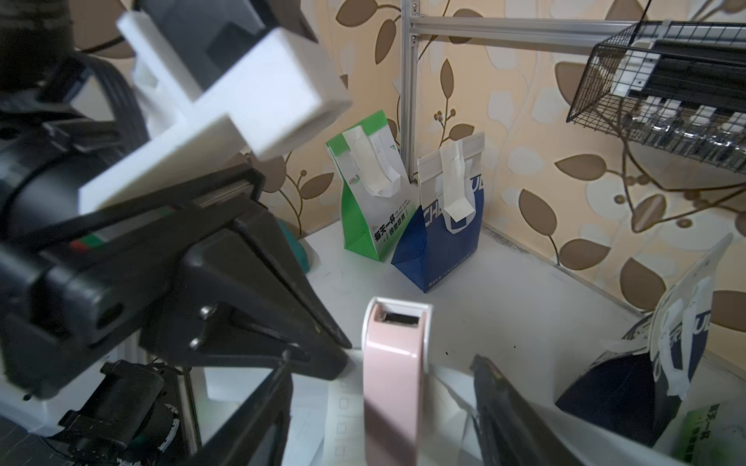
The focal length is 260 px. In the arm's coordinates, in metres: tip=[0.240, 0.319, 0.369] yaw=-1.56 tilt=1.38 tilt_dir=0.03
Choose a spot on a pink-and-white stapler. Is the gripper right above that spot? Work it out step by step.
Pink-and-white stapler: pixel (394, 374)
Going straight down, the gripper lands at: (382, 395)
Gap right in the image ≈ 0.005 m
Gap up in the image ≈ 0.004 m
Image right, in the arm's axes = (cos(yaw), sin(yaw)) = (cos(-1.56), sin(-1.56)) = (0.011, -1.000)
Image up, in the arm's axes = (-sin(yaw), cos(yaw)) = (1.000, 0.011)
Move = gap right × image right + gap up × image up = 0.005 × (0.011, -1.000) + 0.004 × (1.000, 0.011) = (0.004, -0.005) m
Goal = tip + move = (0.240, 0.319) + (0.004, -0.005) = (0.244, 0.314) m
Length of the move = √(0.004² + (-0.005)²) = 0.006 m
Lined up (within 0.02 m)? 0.006 < 0.02, so yes
